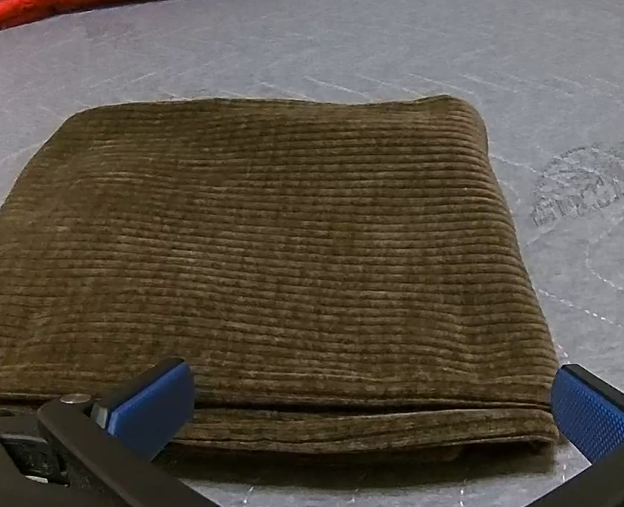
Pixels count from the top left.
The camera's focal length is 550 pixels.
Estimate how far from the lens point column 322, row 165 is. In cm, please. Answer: 34.1 cm
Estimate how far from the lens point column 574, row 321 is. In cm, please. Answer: 30.7 cm
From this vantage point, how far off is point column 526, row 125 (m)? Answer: 0.476 m
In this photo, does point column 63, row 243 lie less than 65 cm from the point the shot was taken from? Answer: yes
